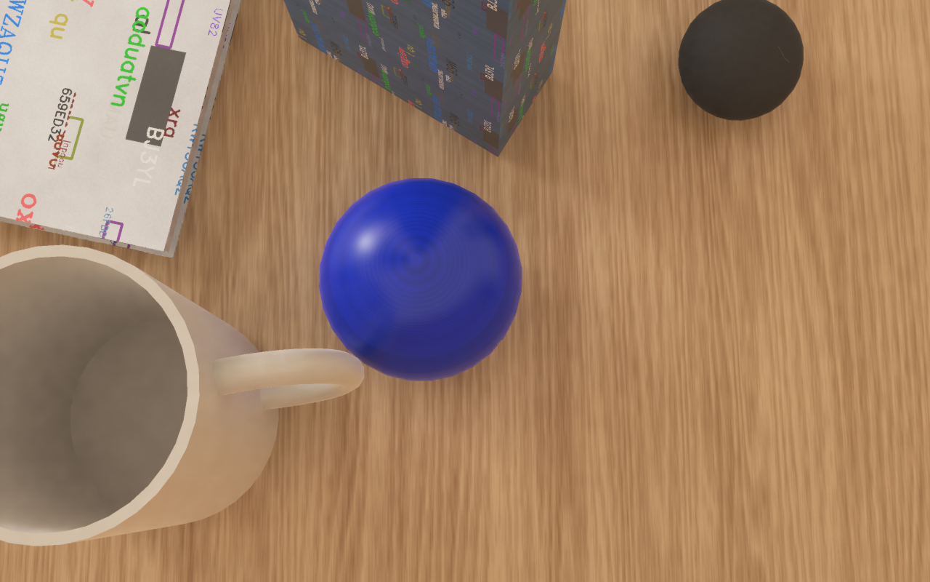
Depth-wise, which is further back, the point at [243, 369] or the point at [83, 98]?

the point at [83, 98]

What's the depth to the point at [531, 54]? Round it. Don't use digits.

thirty-four centimetres

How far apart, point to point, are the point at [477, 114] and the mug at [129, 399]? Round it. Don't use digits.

sixteen centimetres

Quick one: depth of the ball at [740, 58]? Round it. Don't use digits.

thirty-seven centimetres

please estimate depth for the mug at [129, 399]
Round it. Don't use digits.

thirty-nine centimetres

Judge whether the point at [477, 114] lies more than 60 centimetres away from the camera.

no

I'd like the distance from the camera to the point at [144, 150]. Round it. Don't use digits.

thirty-nine centimetres

